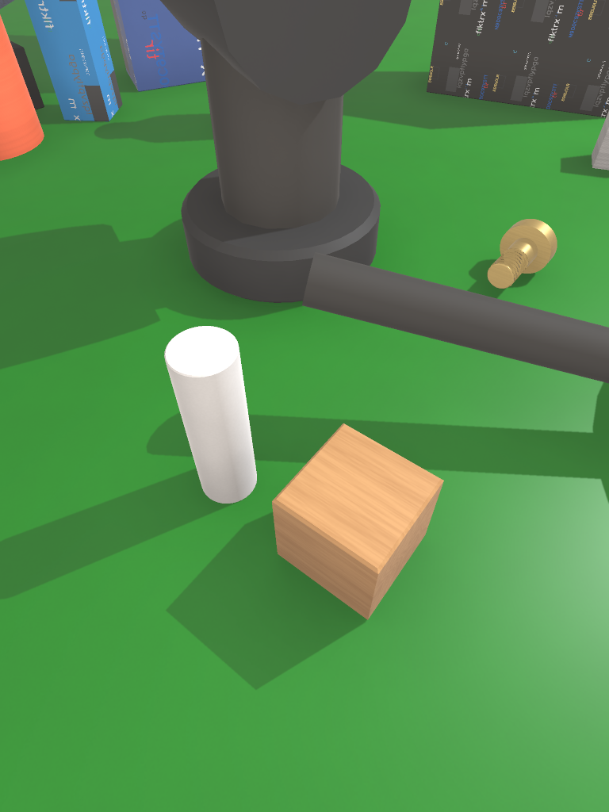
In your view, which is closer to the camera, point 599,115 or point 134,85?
point 599,115

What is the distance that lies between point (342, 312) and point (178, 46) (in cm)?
44.4

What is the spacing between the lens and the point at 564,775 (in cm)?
16.4

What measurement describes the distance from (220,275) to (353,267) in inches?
4.62

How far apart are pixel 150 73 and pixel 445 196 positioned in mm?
328

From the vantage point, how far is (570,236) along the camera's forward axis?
0.354 metres

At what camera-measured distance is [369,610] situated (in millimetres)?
187

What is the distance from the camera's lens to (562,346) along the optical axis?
0.212 m

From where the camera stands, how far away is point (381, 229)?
1.188 feet

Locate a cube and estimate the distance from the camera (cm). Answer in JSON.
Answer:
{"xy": [354, 517], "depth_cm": 17.5}

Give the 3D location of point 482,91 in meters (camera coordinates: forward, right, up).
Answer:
(0.498, 0.165, 0.291)

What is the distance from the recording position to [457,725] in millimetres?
173

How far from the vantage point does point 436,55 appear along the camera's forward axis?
492mm

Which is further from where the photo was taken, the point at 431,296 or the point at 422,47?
the point at 422,47

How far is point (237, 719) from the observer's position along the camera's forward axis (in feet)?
0.573

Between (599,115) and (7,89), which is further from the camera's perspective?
(599,115)

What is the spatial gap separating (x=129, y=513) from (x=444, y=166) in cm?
35.3

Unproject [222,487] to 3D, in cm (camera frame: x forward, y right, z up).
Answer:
(21.6, -3.3, -3.3)
